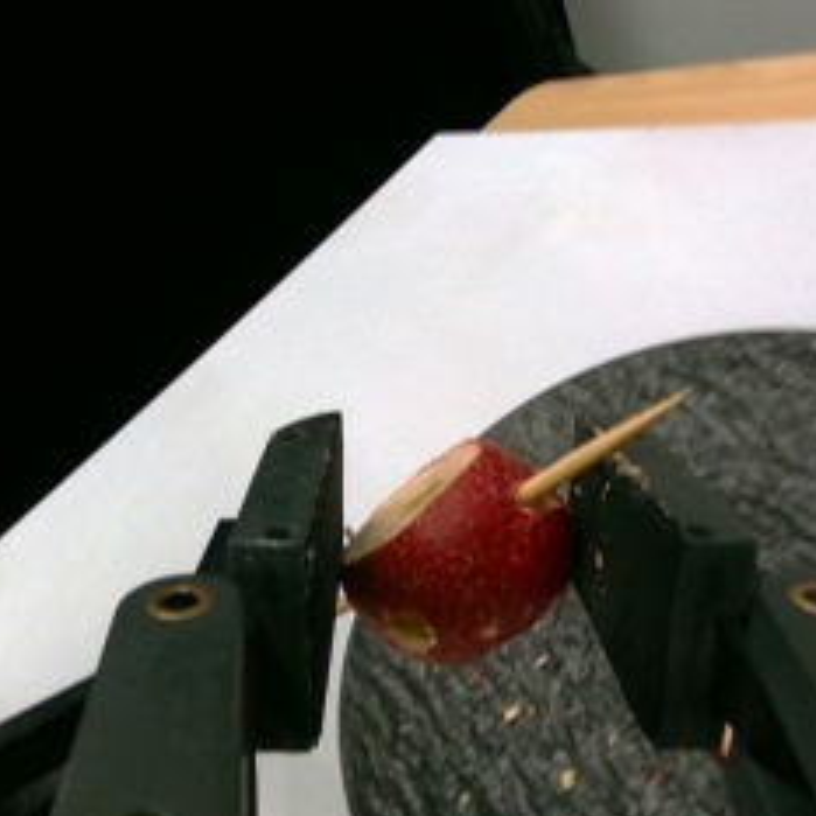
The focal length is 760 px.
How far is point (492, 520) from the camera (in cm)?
9.2
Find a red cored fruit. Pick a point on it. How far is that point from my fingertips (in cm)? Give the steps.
Where the fingertips would meet: pixel (461, 464), depth ≈ 11.2 cm
Red cored fruit: pixel (457, 562), depth ≈ 9.0 cm
Forward = object depth - fingertip depth = 9.0 - 11.2 = -2.2 cm
Right of the fingertips ≈ -0.2 cm
Down from the fingertips ≈ 1.0 cm
Distance = sqrt(forward^2 + right^2 + down^2) = sqrt((-2.2)^2 + (-0.2)^2 + 1.0^2) = 2.4 cm
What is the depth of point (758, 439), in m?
0.233
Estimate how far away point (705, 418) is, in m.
0.247
